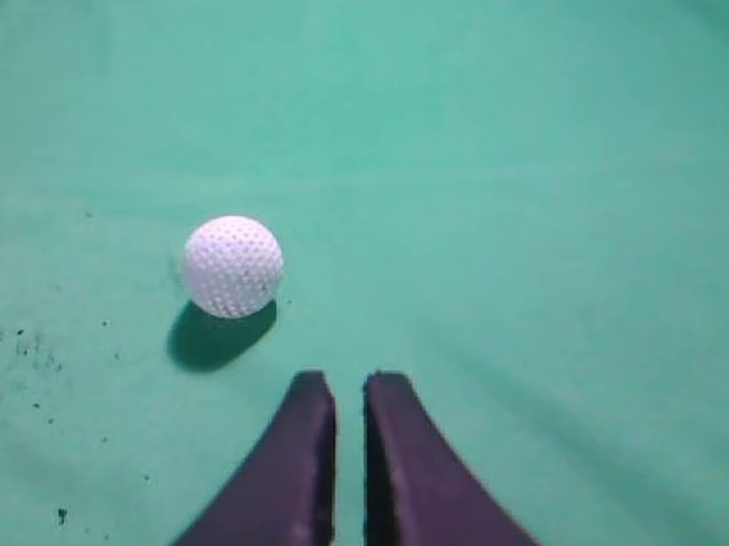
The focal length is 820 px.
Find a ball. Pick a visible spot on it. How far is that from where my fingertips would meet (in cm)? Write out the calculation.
Where the fingertips would meet: at (341, 365), depth: about 12.1 cm
Ball: at (232, 268), depth: about 30.7 cm
Forward = object depth - fingertip depth = 30.7 - 12.1 = 18.6 cm
Right of the fingertips: about -4.3 cm
Down from the fingertips: about 0.3 cm
Straight-line distance = sqrt(forward^2 + right^2 + down^2) = sqrt(18.6^2 + (-4.3)^2 + 0.3^2) = 19.1 cm
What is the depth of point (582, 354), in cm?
29.6
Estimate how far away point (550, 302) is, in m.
0.32
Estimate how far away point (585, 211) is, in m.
0.36
